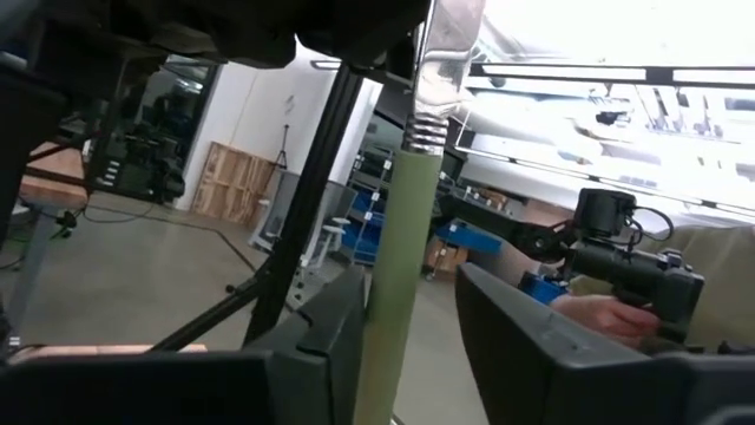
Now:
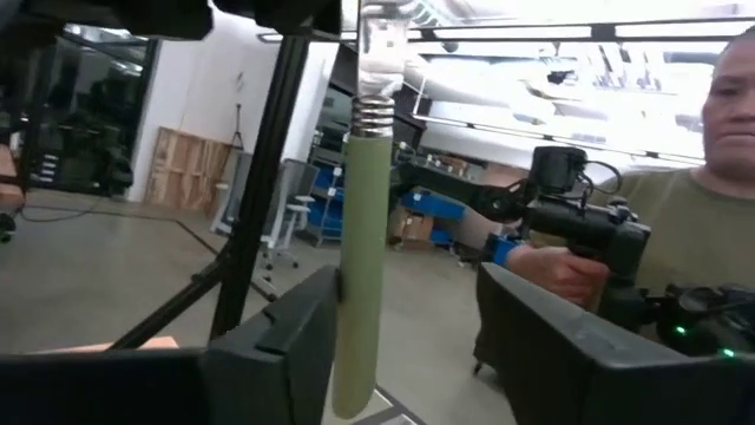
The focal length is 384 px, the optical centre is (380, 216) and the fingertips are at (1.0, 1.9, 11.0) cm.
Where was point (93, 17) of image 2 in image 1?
[195, 49]
